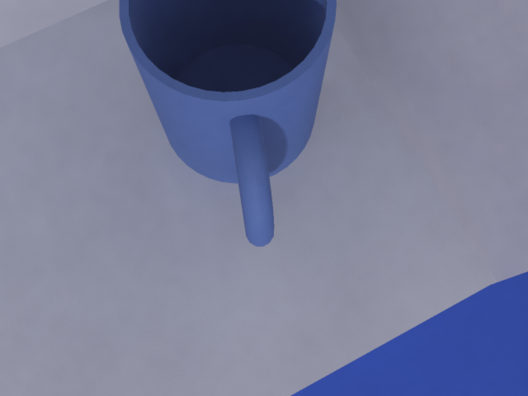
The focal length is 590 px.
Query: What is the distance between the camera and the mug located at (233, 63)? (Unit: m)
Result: Depth: 0.267 m.
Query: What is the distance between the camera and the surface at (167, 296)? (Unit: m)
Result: Depth: 0.243 m.
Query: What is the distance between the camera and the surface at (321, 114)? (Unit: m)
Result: Depth: 0.265 m.
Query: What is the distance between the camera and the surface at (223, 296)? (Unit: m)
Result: Depth: 0.243 m.
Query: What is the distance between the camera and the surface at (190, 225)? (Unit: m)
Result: Depth: 0.251 m.
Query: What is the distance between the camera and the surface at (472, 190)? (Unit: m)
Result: Depth: 0.227 m.
